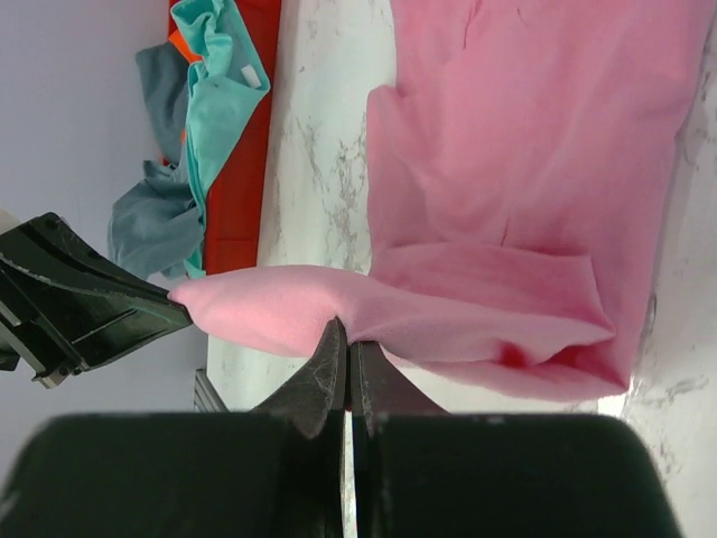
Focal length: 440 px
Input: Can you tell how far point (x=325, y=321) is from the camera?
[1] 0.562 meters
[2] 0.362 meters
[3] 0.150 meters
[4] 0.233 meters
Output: [3] 0.150 meters
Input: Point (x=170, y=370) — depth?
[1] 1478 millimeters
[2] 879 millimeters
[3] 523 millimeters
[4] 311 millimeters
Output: [2] 879 millimeters
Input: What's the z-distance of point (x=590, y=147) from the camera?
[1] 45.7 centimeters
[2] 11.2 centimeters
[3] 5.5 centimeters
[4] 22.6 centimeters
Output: [4] 22.6 centimeters
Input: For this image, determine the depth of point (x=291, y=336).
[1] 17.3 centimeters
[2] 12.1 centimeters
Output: [1] 17.3 centimeters
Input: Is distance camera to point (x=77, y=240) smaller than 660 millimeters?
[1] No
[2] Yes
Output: [2] Yes
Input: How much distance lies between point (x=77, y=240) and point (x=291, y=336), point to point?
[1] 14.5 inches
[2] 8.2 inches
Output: [2] 8.2 inches
